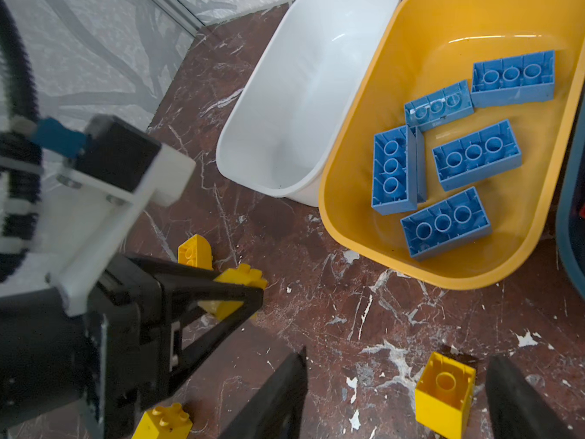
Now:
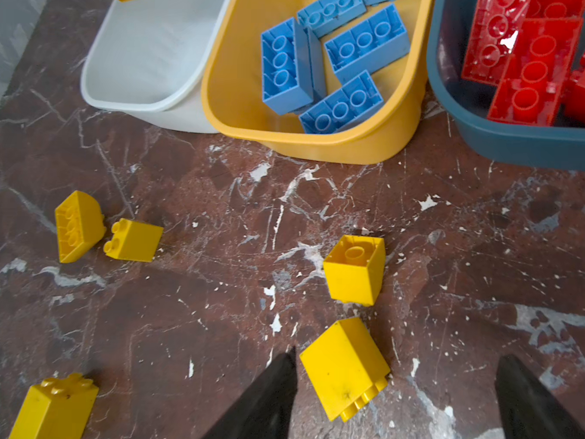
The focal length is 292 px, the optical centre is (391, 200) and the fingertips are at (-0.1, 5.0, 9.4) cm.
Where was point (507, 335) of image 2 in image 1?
out of view
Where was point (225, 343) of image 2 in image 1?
[306, 423]
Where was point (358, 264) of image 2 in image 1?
[451, 402]
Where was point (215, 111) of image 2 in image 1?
[329, 212]
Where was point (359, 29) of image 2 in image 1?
[469, 140]
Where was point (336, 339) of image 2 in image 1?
out of view
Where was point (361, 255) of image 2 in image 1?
[453, 388]
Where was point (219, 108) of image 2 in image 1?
[332, 208]
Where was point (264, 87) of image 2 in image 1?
[374, 192]
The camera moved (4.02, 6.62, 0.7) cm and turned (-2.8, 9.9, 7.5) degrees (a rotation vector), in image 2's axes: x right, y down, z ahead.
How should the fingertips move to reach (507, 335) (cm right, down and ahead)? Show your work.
Match in image 1: out of view, so can't triangulate
Depth by eye ~ 17.3 cm
Right of the camera ~ 6.9 cm
Down from the camera ~ 7.5 cm
From the fingertips = (right, down, depth) - fingertips = (6.9, 7.5, 17.3) - (-0.1, 5.0, 9.4) = (7.0, 2.5, 7.9) cm
Between the fingers? no
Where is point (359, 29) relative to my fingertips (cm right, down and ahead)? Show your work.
Match in image 1: (469, 140)
Lens distortion: small, but non-square pixels can throw off triangulation
Depth by eye ~ 23.9 cm
Right of the camera ~ -2.6 cm
Down from the camera ~ -13.0 cm
From the fingertips = (right, down, depth) - fingertips = (-2.6, -13.0, 23.9) - (-0.1, 5.0, 9.4) = (-2.5, -18.0, 14.5) cm
Between the fingers? no
